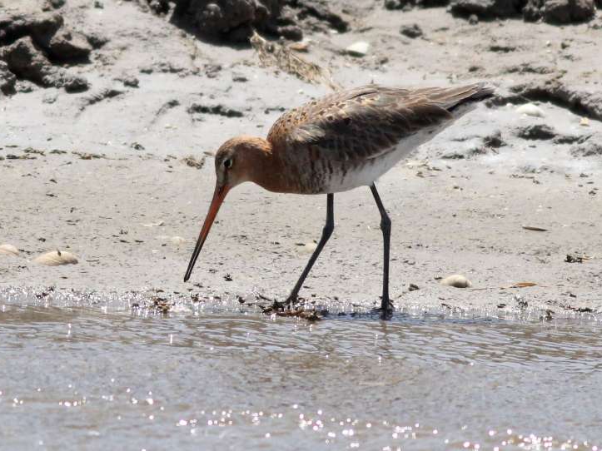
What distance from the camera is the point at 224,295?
12.7 meters

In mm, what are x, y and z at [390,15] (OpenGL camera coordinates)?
(821, 1938, -21095)

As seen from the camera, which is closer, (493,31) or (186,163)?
(186,163)

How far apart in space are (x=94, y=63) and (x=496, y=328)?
24.3ft

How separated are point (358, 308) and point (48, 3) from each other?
7005mm

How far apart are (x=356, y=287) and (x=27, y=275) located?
1.92 meters

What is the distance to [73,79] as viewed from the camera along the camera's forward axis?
1798 centimetres

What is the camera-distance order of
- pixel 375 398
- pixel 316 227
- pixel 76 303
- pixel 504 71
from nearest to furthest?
pixel 375 398 < pixel 76 303 < pixel 316 227 < pixel 504 71

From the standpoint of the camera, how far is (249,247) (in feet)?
46.5

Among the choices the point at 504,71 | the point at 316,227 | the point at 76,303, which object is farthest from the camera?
the point at 504,71

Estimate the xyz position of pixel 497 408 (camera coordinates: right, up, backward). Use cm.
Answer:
(79, -74, -924)

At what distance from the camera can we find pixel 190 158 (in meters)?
16.7

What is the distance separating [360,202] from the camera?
1583 centimetres

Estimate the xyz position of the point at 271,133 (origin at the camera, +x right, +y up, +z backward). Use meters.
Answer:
(-0.17, 0.53, -13.17)

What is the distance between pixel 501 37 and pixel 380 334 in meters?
8.95

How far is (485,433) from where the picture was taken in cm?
868

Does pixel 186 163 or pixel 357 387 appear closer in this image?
pixel 357 387

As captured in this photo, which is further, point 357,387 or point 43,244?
point 43,244

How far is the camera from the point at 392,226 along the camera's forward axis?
49.3ft

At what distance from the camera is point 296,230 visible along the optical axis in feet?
48.4

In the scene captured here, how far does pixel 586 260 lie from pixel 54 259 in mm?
3239

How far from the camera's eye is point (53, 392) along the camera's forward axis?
931cm

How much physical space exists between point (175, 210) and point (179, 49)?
168 inches
